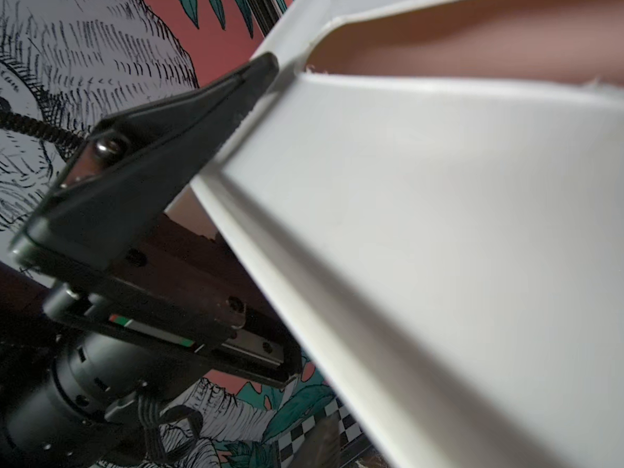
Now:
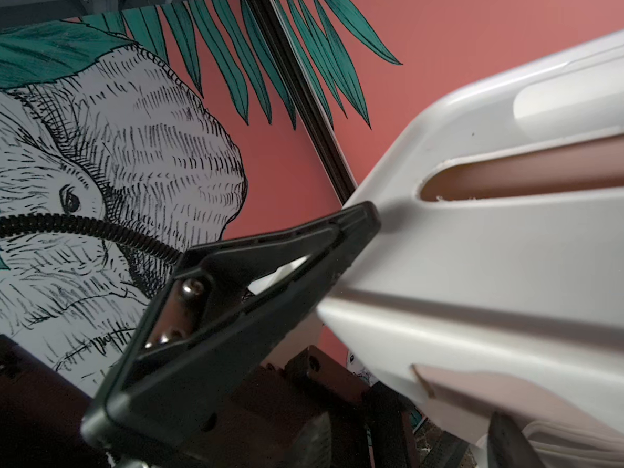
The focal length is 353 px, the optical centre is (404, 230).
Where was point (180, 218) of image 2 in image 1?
hidden
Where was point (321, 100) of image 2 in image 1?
[280, 5]
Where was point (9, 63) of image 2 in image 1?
out of view
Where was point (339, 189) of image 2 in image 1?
hidden
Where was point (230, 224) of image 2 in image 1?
hidden
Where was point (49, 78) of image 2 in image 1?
out of view
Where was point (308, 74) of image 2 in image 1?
out of view
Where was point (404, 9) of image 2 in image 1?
out of view
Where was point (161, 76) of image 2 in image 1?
out of view
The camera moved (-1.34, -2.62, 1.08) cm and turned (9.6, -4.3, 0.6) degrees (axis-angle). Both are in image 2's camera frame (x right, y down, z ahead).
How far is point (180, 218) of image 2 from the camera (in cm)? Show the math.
Same point in image 1: hidden, so can't triangulate
Depth by eye ≈ 58.4 cm
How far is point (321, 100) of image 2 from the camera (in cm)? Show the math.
Same point in image 1: (280, 5)
Lens distortion: small, but non-square pixels can throw off triangulation
Depth by eye ≈ 69.6 cm
